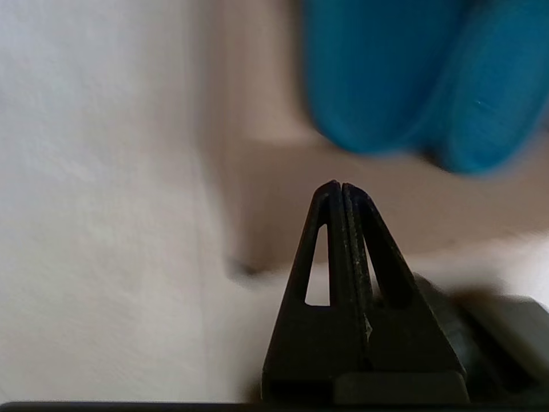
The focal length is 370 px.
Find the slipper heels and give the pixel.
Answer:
(400, 75)

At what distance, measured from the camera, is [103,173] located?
0.863 feet

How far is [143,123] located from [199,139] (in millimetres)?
36

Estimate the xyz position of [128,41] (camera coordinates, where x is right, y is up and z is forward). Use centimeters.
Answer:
(-8.0, 9.1, 21.2)

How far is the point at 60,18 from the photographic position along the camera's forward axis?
0.201 metres

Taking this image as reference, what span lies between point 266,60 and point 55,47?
11.5cm

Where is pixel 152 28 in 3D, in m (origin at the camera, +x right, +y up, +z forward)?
(-0.067, 0.097, 0.211)

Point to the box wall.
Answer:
(285, 188)

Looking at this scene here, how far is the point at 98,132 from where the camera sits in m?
0.243

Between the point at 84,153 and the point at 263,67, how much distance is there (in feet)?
0.422

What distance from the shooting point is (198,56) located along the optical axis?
0.738 ft

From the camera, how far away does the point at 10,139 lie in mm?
239

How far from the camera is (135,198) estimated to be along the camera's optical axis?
0.925 ft

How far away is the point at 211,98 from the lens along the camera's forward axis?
0.798 feet

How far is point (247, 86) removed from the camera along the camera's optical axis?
24.2 cm

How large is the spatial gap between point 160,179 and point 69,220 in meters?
0.076
